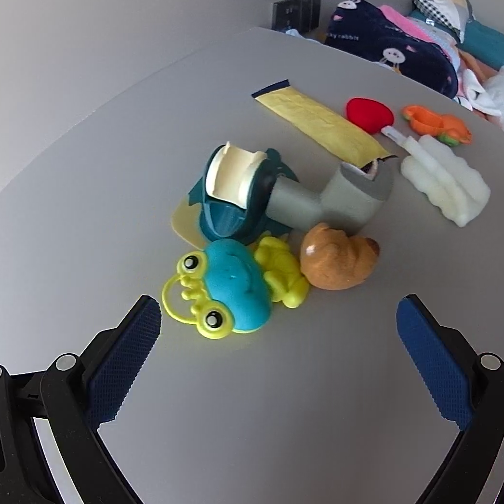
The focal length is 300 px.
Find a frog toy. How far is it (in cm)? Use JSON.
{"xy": [232, 283], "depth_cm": 14.5}
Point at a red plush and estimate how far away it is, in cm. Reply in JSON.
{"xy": [368, 113], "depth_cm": 25.5}
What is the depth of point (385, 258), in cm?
19.4
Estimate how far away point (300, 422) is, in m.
0.133
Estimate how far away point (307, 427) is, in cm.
13.1
